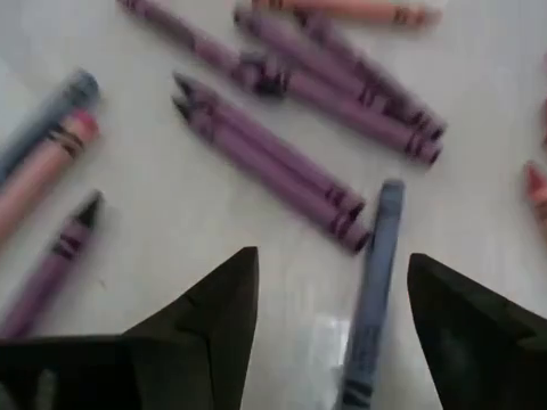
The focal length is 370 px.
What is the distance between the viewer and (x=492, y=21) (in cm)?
18.8

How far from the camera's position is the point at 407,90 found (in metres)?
0.161

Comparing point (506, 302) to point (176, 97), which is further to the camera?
point (176, 97)

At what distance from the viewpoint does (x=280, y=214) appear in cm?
13.5

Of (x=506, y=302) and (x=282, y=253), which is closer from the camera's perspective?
(x=506, y=302)

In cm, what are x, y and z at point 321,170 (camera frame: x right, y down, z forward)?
(1.9, -1.3, 14.1)

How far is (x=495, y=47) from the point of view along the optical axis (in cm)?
17.9

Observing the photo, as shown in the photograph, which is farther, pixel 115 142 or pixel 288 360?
pixel 115 142

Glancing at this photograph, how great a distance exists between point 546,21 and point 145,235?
0.232 meters

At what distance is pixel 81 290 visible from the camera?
120 mm

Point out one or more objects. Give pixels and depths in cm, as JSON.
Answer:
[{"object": "blue-grey crayon", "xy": [369, 289], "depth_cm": 12.0}]

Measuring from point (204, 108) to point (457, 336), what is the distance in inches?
4.47

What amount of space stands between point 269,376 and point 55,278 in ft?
0.237

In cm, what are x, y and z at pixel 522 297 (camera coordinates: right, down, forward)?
(8.9, 3.3, 12.5)

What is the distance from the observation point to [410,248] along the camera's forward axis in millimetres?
130

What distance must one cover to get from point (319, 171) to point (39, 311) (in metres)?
0.099

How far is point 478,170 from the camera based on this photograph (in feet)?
0.481

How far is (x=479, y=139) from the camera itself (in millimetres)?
153
